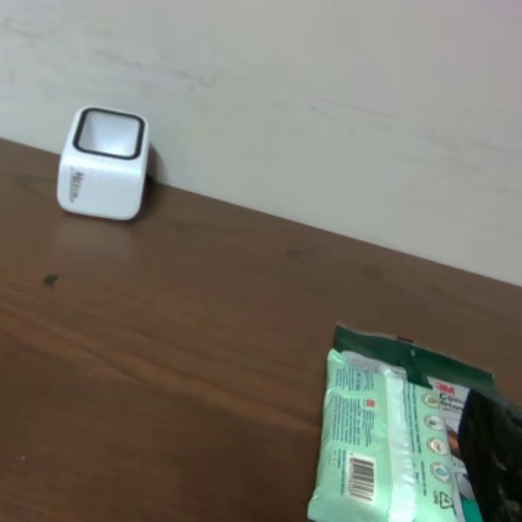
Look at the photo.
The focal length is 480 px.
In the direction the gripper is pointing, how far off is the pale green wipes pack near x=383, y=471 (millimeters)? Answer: 125
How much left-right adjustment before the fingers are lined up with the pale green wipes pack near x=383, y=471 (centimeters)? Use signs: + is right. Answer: 10
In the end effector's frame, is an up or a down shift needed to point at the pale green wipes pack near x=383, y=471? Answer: down
